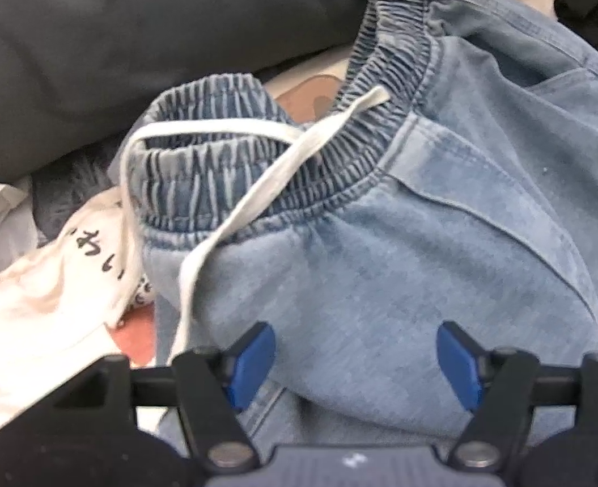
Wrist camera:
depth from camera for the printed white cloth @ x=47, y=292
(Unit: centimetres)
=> 24.8 centimetres or so.
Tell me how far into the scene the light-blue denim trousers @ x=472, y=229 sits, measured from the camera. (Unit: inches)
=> About 7.7 inches from the camera.
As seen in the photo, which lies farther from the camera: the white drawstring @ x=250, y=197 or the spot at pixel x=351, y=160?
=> The spot at pixel x=351, y=160 sits farther back.
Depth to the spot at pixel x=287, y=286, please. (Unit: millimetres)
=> It's about 187 millimetres away.
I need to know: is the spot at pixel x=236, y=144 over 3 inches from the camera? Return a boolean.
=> True
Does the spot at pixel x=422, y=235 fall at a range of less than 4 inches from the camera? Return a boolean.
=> False
